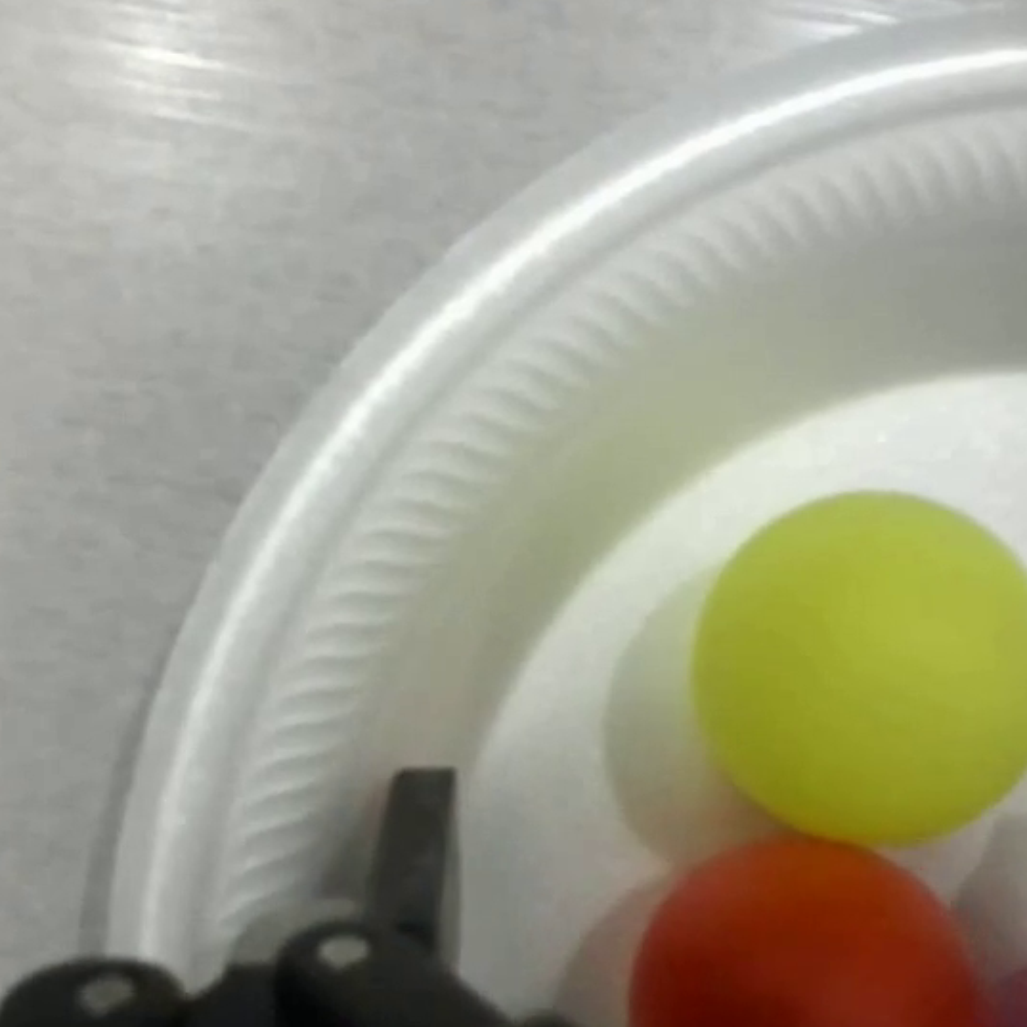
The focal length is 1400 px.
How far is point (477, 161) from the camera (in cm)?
17.6
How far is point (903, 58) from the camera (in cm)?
15.5
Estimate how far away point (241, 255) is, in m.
0.174
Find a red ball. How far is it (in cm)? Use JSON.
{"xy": [806, 1001], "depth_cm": 14.5}
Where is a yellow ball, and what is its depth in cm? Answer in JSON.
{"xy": [874, 643], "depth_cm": 14.2}
